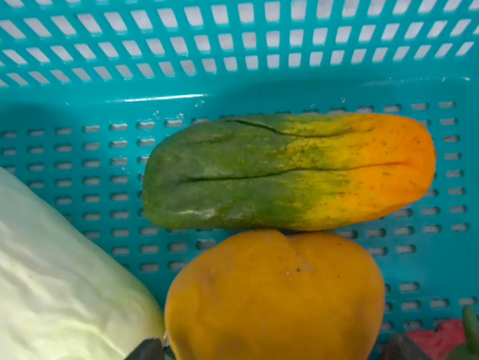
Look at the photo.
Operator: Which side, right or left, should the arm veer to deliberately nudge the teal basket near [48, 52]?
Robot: left
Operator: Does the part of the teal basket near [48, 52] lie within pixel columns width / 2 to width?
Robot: no
